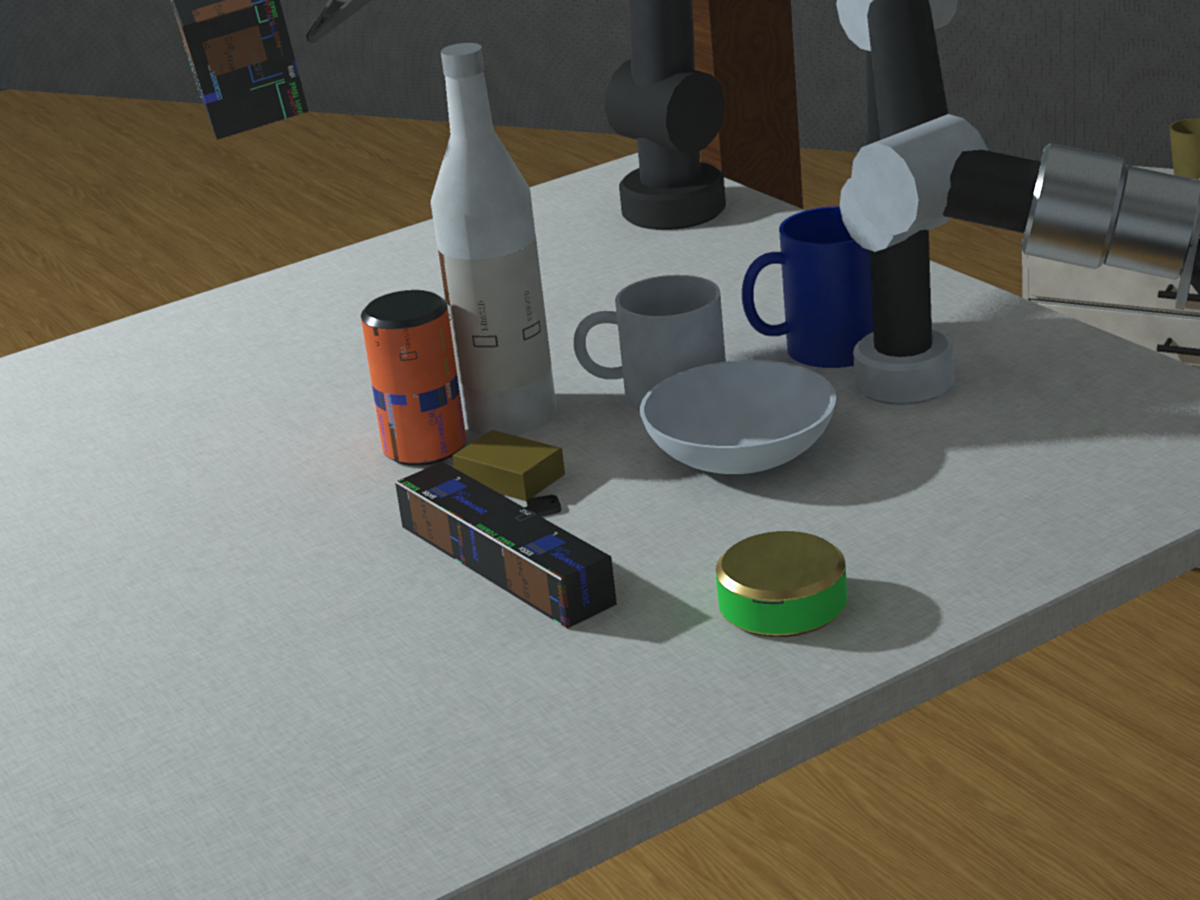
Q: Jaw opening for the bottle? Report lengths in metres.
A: 0.07
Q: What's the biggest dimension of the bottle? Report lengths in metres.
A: 0.30
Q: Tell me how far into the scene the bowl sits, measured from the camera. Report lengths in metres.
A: 1.68
